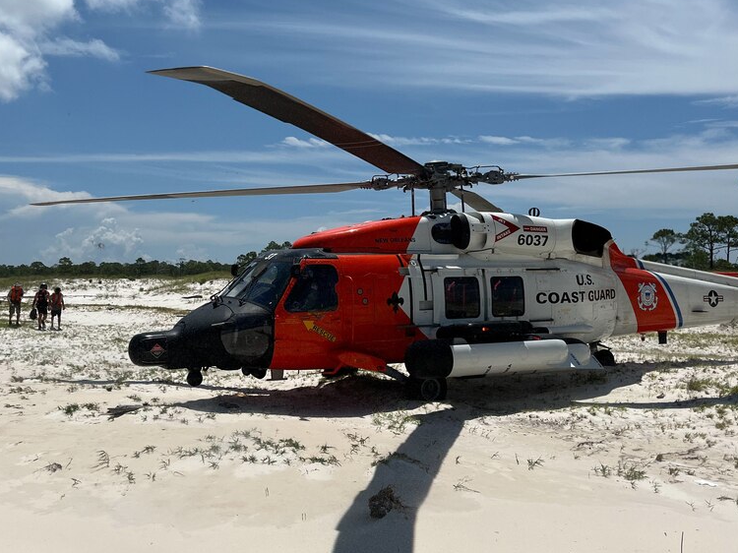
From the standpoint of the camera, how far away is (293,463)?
20.3 ft

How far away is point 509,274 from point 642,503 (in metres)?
5.27

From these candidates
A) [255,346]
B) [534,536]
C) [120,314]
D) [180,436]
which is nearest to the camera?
[534,536]

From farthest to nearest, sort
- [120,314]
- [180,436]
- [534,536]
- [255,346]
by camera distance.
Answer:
[120,314] → [255,346] → [180,436] → [534,536]

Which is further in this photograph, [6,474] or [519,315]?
[519,315]

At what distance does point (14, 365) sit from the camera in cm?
1262

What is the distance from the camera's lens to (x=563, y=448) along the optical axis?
7569 mm

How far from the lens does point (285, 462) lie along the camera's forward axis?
6173 millimetres

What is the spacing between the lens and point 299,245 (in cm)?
1027

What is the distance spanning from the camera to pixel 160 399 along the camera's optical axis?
9.15 meters

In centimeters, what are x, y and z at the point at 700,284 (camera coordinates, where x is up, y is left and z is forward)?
(-14, -606, 1254)

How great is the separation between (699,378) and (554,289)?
2.75m

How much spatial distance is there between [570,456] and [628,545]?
90.0 inches

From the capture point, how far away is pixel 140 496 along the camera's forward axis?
5366 mm

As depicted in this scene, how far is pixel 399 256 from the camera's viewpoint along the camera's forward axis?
1022cm

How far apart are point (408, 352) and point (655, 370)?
17.2ft

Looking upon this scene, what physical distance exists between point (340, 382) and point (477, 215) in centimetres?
365

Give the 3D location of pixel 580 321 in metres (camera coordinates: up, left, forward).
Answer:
(-0.73, -3.48, 11.27)

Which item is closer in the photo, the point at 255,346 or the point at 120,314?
the point at 255,346

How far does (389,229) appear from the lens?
1011cm

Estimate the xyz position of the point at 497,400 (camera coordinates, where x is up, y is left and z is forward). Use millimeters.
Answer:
(-1850, -1911, 10219)

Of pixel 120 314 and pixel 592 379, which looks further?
pixel 120 314

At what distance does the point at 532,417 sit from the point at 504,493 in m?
3.37
